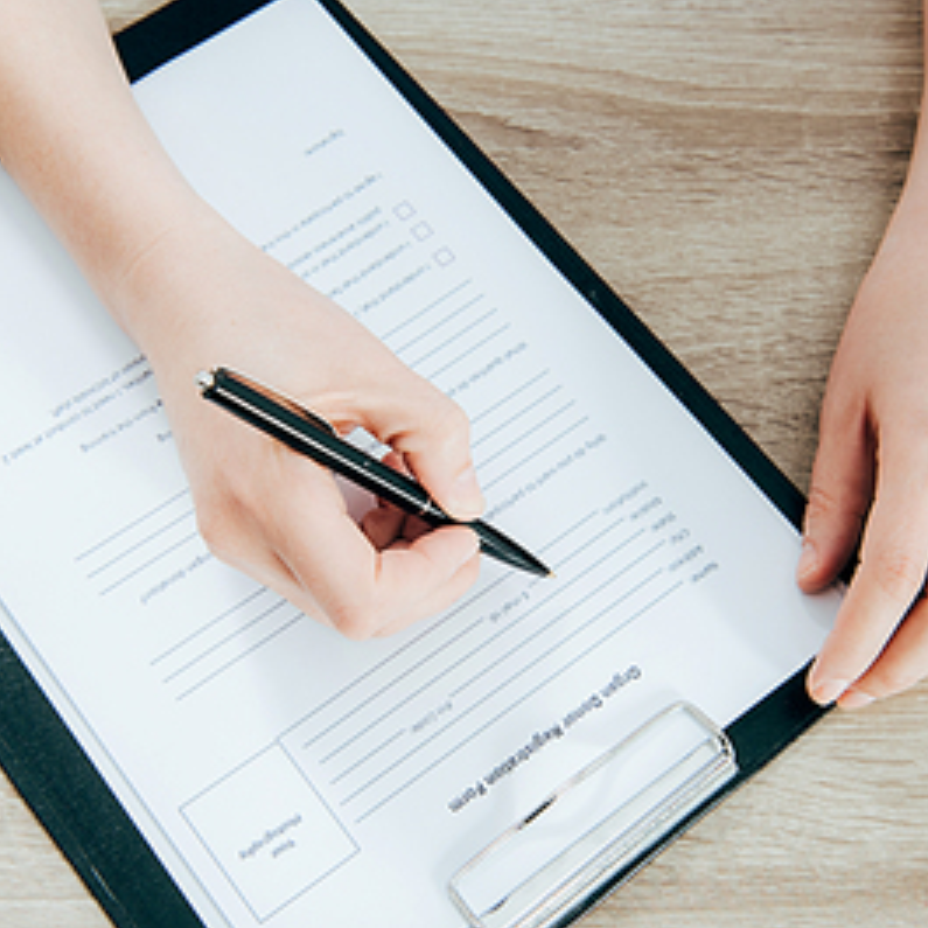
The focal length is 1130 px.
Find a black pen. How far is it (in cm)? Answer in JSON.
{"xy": [348, 460], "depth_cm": 34.0}
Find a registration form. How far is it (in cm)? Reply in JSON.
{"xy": [222, 656], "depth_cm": 37.0}
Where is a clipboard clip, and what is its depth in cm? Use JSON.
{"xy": [590, 831], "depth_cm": 35.6}
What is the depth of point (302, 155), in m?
0.422
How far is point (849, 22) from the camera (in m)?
0.442
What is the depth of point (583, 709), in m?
0.369
